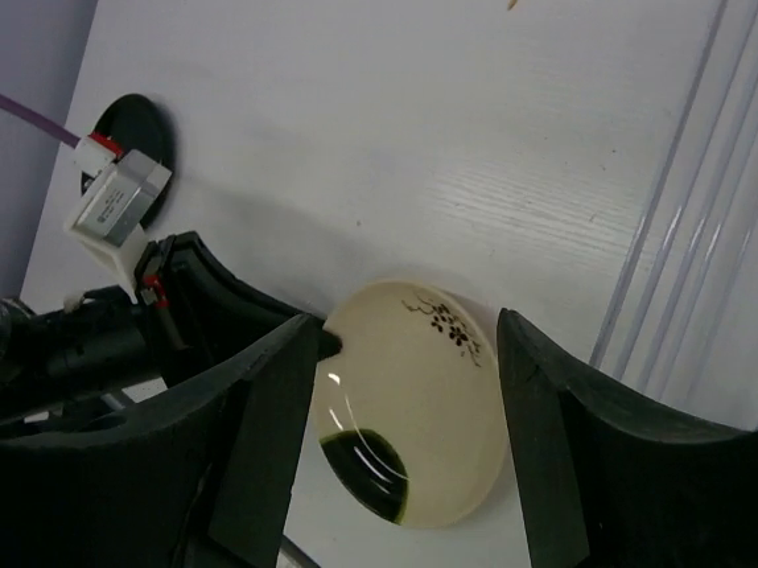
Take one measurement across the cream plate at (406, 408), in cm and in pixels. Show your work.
Real size: about 15.3 cm
Edge pixels: (389, 283), (424, 527)
Size in pixels = sqrt((424 - 389)^2 + (527 - 283)^2) = 246 px
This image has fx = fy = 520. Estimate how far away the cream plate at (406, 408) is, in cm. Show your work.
Depth = focal length * real size / size in pixels = 520 * 15.3 / 246 = 32.3 cm
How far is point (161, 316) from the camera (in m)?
0.289
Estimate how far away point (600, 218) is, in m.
0.289
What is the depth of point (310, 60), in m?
0.420
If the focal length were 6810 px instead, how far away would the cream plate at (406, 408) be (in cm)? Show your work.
Depth = focal length * real size / size in pixels = 6810 * 15.3 / 246 = 423.5 cm
